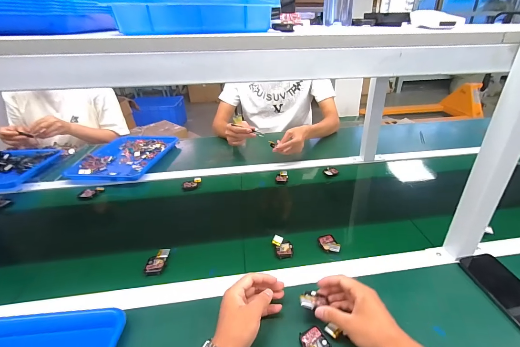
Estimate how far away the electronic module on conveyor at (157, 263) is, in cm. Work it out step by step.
Edge pixels: (164, 248), (149, 275)
Real size ~ 6.2 cm
Size in the image = sqrt((164 - 149)**2 + (275 - 248)**2) = 31 px
Focal length ~ 270 px
Distance from the camera = focal length * real size / size in the image = 270 * 6.2 / 31 = 54.0 cm
